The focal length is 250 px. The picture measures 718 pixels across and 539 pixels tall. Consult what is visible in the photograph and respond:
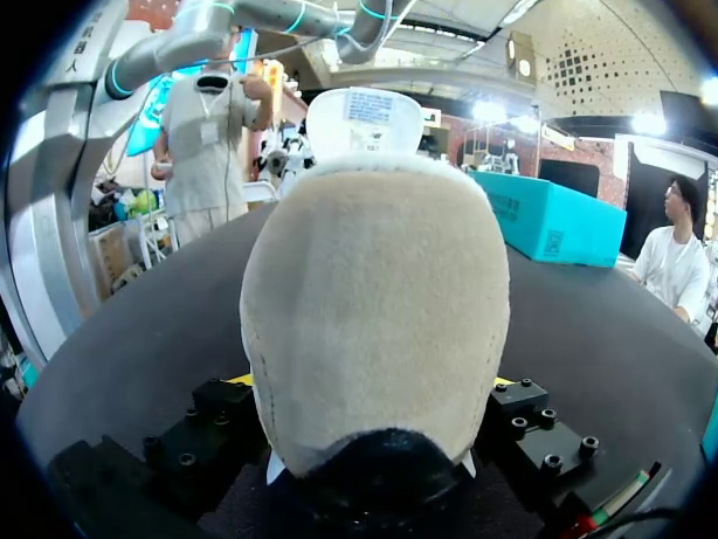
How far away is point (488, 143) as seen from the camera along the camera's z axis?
16.596 ft

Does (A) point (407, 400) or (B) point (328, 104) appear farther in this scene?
(B) point (328, 104)

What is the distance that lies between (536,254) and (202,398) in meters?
0.458

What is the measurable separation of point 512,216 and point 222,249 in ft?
1.756

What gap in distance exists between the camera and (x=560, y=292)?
9.57 inches

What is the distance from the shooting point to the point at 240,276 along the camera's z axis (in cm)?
27.7

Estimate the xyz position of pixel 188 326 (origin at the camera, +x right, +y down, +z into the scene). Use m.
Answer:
(-0.154, 0.049, 0.179)

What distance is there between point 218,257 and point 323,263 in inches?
13.96

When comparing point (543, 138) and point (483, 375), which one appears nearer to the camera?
point (483, 375)

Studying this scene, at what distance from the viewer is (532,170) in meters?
4.411

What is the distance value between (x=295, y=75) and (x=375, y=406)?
26.199 feet

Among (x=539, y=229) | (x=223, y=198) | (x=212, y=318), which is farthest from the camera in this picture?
(x=223, y=198)

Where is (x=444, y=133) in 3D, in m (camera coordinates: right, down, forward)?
(2.255, -3.686, 5.624)

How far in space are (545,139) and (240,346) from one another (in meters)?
6.734

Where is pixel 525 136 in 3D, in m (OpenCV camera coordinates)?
(3.977, -3.320, 4.321)

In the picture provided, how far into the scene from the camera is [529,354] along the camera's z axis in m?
0.152

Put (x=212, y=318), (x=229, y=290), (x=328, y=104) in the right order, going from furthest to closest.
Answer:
(x=229, y=290) > (x=212, y=318) > (x=328, y=104)

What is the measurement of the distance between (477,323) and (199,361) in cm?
18.0

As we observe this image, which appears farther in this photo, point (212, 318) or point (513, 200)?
point (513, 200)

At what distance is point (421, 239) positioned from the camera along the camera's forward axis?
0.166ft

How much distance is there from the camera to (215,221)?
2.740 feet

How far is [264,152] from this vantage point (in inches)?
149.46

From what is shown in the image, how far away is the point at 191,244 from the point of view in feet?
1.317
